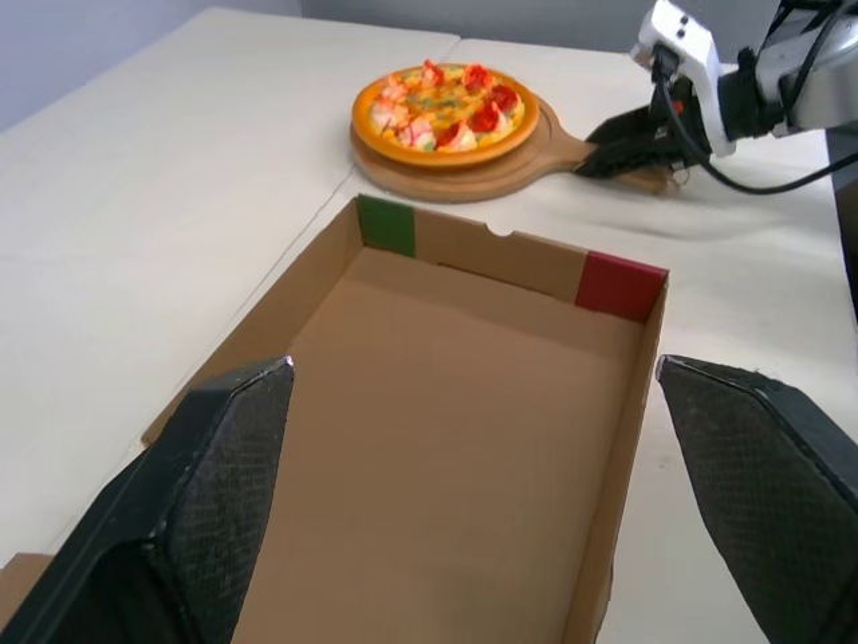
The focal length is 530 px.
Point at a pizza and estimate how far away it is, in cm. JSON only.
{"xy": [431, 108], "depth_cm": 45.6}
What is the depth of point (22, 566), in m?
0.23
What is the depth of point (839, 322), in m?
0.34
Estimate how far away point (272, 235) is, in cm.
41.9
